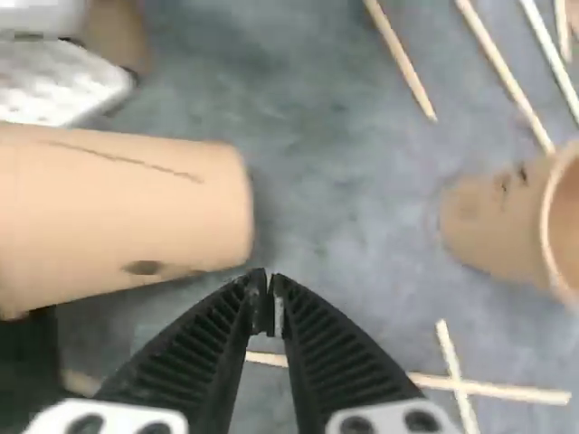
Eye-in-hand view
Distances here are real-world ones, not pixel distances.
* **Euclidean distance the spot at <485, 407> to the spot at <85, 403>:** 249mm
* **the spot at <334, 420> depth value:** 75mm
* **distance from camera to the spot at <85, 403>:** 74mm
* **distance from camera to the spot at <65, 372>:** 194mm
